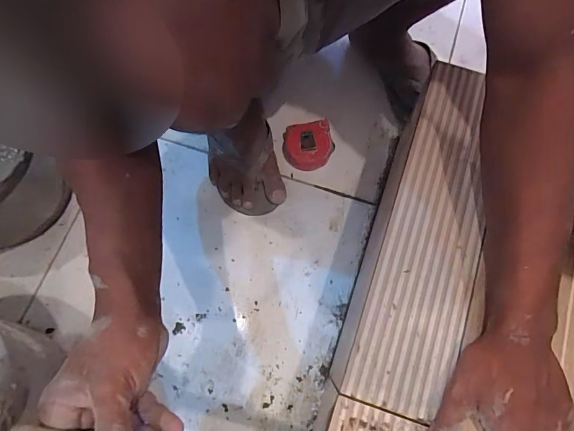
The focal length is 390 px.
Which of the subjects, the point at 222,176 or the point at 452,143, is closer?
the point at 452,143

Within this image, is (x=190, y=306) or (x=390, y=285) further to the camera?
(x=190, y=306)

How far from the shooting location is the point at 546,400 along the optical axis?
12.90 inches

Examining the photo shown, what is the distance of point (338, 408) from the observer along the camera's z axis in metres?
0.363

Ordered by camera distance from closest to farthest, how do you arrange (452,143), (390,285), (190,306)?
(390,285) < (452,143) < (190,306)

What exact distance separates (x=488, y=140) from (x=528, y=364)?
0.202 metres

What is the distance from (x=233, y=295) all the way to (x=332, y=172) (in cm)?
25.2

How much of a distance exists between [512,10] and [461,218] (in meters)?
0.202

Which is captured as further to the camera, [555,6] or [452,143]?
[452,143]

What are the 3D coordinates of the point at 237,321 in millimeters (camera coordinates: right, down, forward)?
(-71, 154, 579)

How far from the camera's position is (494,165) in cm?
34.9

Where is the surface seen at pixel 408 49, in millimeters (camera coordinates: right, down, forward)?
(200, -272, 631)

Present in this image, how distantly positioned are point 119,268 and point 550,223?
368 mm

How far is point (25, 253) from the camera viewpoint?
62.6 centimetres

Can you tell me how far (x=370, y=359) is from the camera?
373mm

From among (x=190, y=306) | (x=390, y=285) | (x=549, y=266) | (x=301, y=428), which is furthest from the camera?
(x=190, y=306)

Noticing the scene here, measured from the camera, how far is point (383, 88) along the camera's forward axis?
2.196 feet

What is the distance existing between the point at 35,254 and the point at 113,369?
41.5cm

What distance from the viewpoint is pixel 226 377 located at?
556 millimetres

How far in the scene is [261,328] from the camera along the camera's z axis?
1.886 feet

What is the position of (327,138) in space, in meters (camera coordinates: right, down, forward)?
(0.067, -0.124, 0.625)

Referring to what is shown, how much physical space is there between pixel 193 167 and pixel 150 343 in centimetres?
38.0

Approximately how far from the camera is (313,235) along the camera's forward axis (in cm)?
61.5
